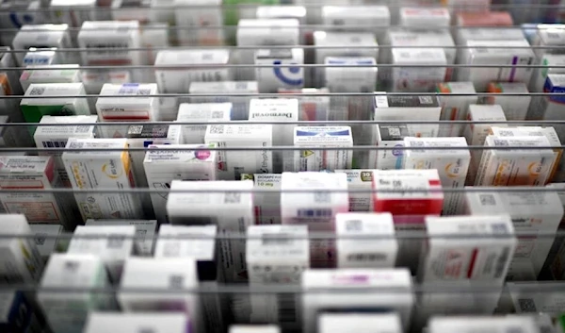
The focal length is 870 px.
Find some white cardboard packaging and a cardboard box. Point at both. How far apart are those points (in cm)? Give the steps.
White cardboard packaging: at (218, 213), depth ≈ 69.9 cm
Cardboard box: at (177, 169), depth ≈ 74.6 cm
Difference in the image plane ≈ 5.2 cm
Depth difference = 74.6 - 69.9 = 4.7 cm
Straight-line distance = sqrt(difference in the image plane^2 + depth difference^2) = sqrt(5.2^2 + 4.7^2) = 7.0 cm
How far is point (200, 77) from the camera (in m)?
0.89
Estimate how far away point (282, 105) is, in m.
0.81
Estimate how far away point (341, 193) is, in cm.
70.6
